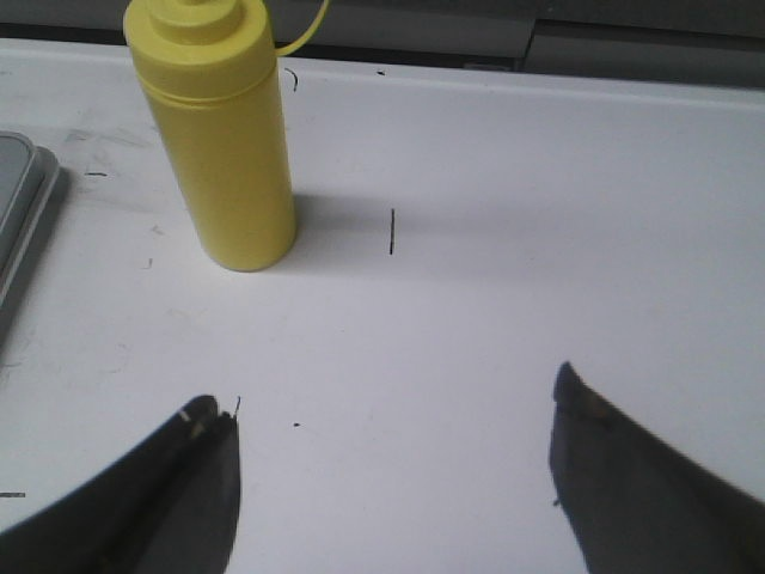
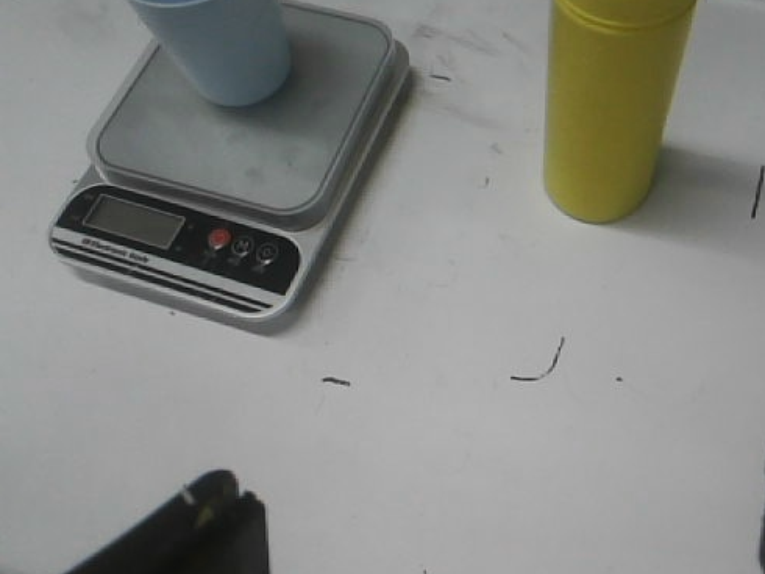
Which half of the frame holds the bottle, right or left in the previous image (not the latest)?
left
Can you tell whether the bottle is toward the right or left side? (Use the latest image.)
right
